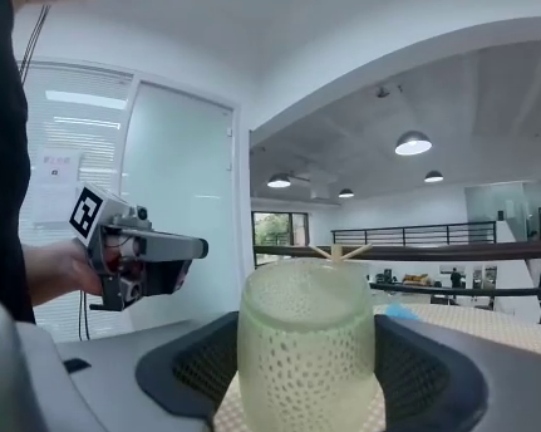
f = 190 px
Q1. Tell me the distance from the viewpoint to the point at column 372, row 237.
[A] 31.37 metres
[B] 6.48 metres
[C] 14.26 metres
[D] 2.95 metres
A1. B

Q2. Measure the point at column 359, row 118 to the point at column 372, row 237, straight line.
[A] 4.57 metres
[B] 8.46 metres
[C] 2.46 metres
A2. A

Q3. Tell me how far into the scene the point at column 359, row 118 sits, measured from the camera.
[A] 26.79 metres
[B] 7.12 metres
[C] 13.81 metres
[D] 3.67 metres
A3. D

